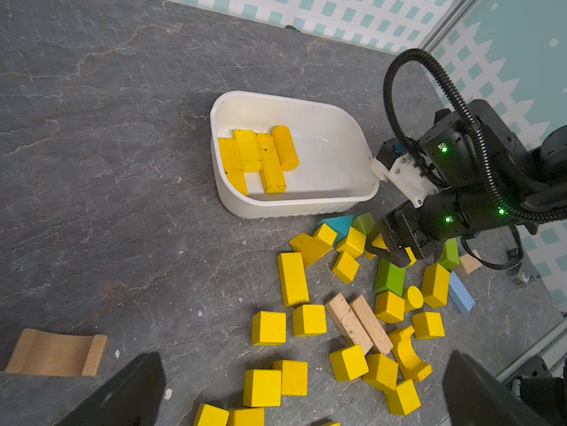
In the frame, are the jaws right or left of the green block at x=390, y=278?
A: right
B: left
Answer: B: left
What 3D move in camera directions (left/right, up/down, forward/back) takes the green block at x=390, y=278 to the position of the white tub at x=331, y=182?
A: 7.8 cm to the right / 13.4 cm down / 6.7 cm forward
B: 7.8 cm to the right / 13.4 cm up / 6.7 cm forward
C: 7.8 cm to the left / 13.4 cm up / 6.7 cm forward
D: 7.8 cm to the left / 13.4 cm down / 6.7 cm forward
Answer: C: 7.8 cm to the left / 13.4 cm up / 6.7 cm forward
